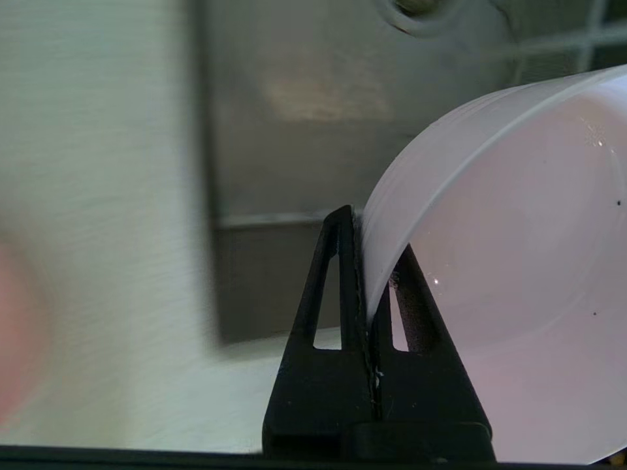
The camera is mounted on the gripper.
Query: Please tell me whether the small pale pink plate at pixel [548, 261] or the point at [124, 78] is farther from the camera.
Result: The point at [124, 78] is the more distant one.
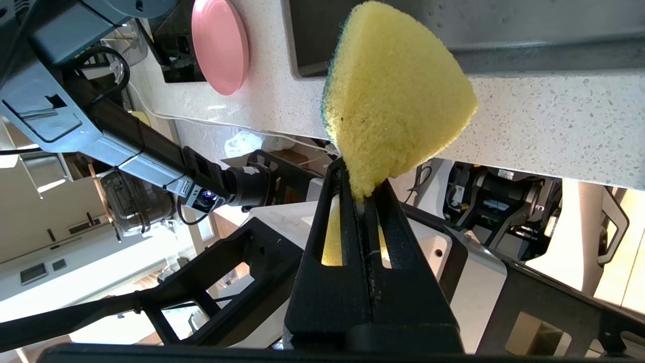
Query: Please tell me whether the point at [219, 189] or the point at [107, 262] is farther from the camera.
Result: The point at [107, 262] is the more distant one.
